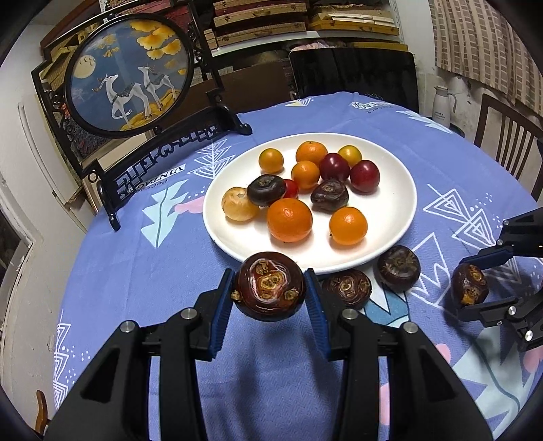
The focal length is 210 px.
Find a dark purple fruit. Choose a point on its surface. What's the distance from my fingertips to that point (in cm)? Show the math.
Where the fingertips would meet: at (268, 277), depth ≈ 13.1 cm
Dark purple fruit: at (268, 293), depth ≈ 10.2 cm
Forward = object depth − fingertip depth = 10.2 − 13.1 = -2.9 cm
Right of the fingertips ≈ 0.0 cm
Down from the fingertips ≈ 0.1 cm
Total distance = √(forward² + right² + down²) = √((-2.9)² + 0.0² + 0.1²) = 2.9 cm
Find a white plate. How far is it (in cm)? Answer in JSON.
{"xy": [389, 210], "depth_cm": 20.7}
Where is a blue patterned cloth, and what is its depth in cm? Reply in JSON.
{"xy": [268, 386], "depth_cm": 12.4}
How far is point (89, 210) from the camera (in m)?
1.076
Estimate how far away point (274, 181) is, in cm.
21.3
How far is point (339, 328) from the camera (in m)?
0.073
